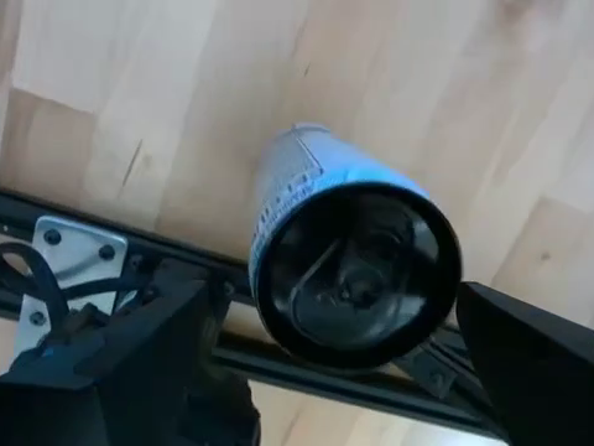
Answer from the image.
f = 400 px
Q1. From this vantage point, how far off is point (511, 385)?
a) 8.4 cm
b) 5.8 cm
A1. a

Q2. From this vantage point, how far off is point (498, 335)?
a) 17.8 cm
b) 12.5 cm
c) 8.8 cm
d) 6.2 cm
A2. c

Q3. From this vantage point, how far off is point (386, 144)?
a) 44.0 cm
b) 25.0 cm
A3. b

Q4. From this vantage point, how far off is point (161, 97)?
a) 22.7 cm
b) 13.8 cm
A4. a

